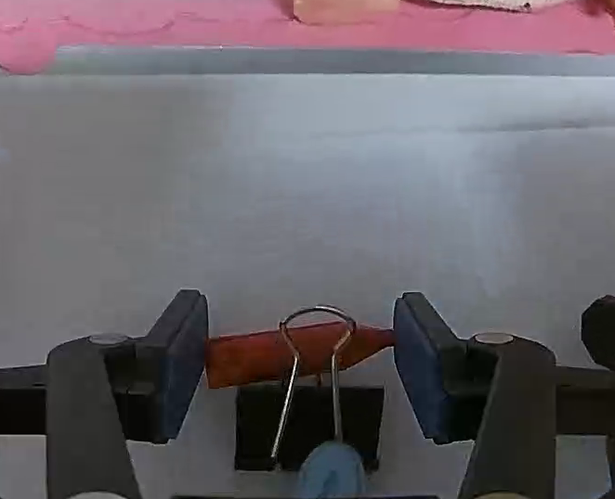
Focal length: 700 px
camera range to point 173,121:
211 mm
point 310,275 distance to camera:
191 mm
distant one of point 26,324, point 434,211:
point 434,211
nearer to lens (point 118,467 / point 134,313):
point 118,467
